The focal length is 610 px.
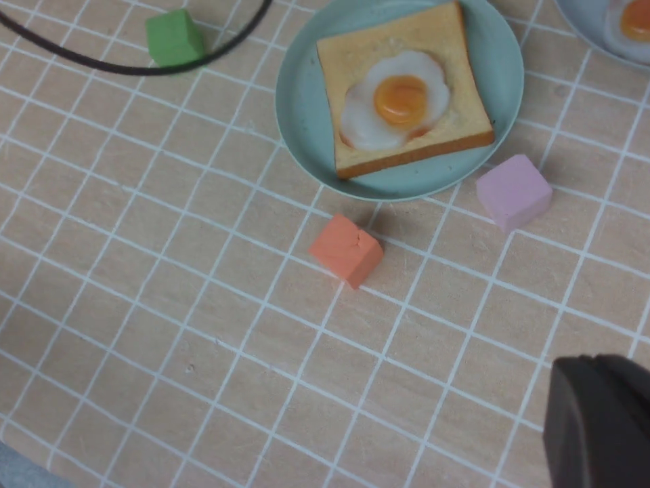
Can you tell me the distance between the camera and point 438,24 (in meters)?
0.47

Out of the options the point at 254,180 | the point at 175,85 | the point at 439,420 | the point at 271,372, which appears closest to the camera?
the point at 439,420

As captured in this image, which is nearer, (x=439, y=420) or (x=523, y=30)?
(x=439, y=420)

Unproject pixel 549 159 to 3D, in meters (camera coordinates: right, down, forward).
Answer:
(0.163, -0.061, 0.442)

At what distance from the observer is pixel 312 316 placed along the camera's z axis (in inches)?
17.80

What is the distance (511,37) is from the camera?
0.46m

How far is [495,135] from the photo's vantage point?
1.469 ft

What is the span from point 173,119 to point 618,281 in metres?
0.38

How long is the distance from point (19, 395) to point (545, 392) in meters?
0.40

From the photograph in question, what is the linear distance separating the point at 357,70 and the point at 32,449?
38.3 centimetres

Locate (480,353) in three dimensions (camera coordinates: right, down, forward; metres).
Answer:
(0.106, 0.074, 0.413)

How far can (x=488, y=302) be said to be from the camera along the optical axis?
16.60 inches

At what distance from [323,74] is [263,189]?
10.3cm

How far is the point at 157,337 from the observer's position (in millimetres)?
479

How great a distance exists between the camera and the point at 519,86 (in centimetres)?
44.5

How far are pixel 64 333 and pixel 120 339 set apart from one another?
51 mm

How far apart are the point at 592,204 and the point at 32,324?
0.44 metres

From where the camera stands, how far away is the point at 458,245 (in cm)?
44.0

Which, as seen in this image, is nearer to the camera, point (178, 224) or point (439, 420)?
point (439, 420)

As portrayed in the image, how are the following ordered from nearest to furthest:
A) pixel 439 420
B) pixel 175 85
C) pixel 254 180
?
pixel 439 420
pixel 254 180
pixel 175 85

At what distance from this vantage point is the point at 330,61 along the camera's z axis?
48.6cm

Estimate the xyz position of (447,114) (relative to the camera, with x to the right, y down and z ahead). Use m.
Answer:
(0.089, -0.093, 0.443)

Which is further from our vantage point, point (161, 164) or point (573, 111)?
point (161, 164)
